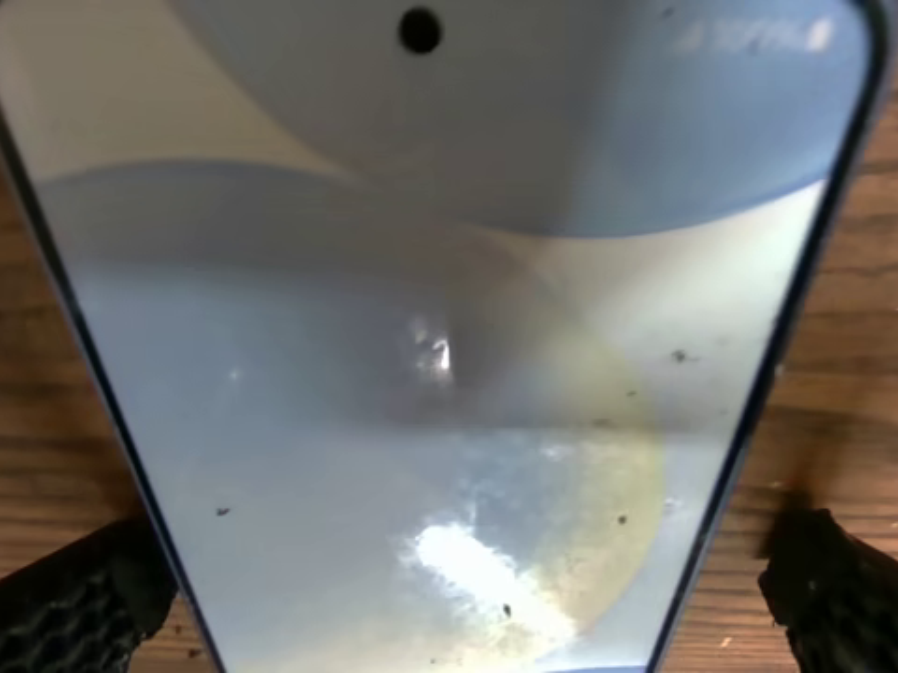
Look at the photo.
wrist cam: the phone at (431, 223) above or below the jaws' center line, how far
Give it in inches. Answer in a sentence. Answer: Viewed through the wrist-mounted camera, the phone at (431, 223) is displaced vertically from the gripper's boresight by 2.2 inches up.
